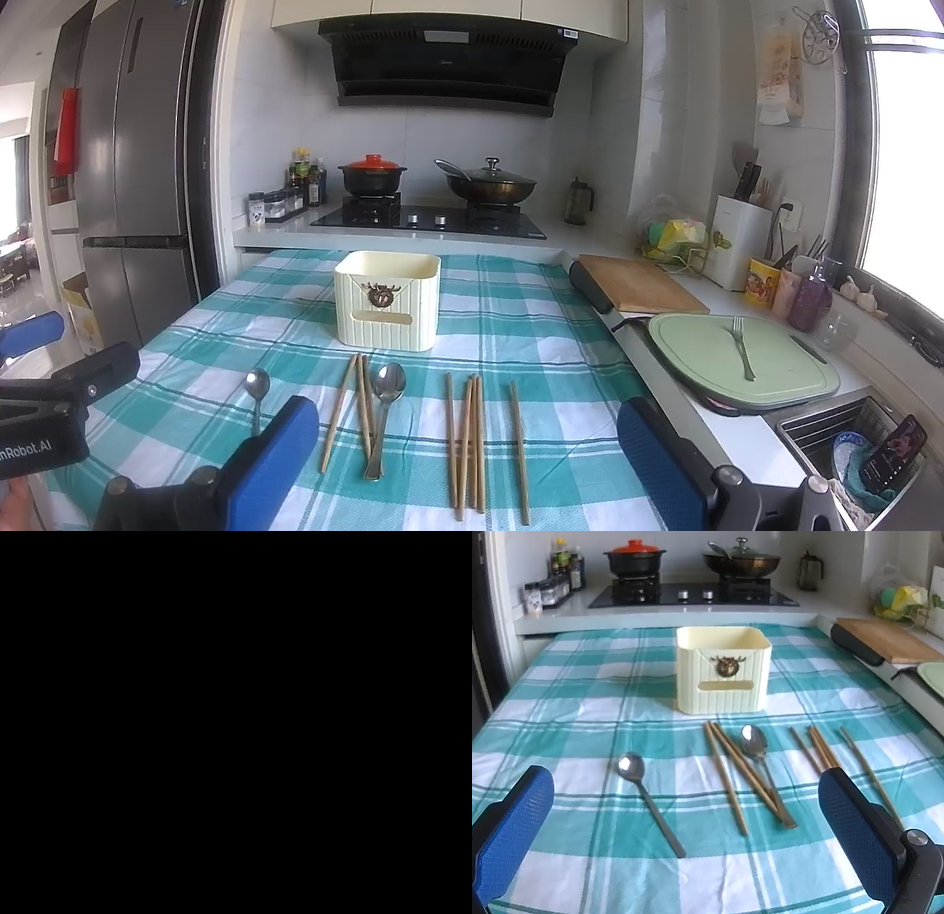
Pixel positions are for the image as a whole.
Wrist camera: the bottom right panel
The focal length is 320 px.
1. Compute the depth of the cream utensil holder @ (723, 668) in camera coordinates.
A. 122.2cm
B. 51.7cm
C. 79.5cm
B.
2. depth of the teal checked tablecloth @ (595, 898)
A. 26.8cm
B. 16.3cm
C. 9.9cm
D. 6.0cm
A.
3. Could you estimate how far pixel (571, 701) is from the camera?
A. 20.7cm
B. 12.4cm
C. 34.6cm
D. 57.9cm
D.
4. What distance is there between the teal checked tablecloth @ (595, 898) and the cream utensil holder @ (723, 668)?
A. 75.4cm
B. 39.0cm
B.
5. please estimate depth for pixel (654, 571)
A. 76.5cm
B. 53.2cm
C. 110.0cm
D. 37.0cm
C.
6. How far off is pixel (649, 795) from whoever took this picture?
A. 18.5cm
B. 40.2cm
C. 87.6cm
B.
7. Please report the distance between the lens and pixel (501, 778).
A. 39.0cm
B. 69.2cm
A.
